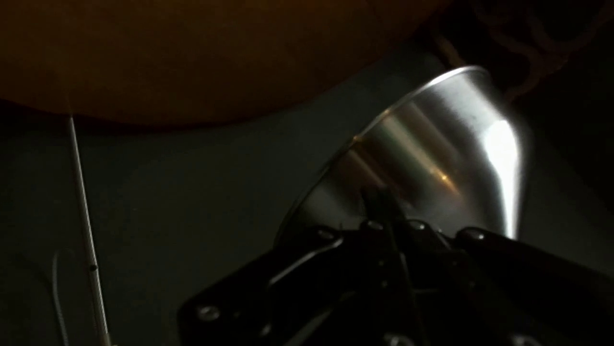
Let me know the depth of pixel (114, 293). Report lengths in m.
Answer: 0.644 metres.
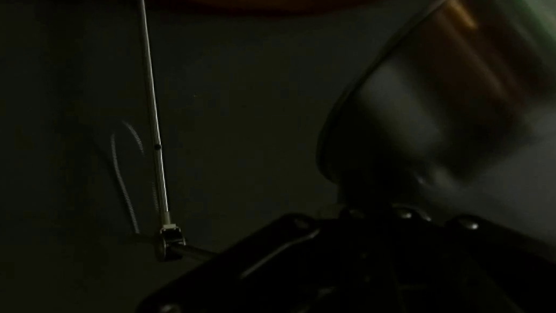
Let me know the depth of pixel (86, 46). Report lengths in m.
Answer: 0.801 metres.
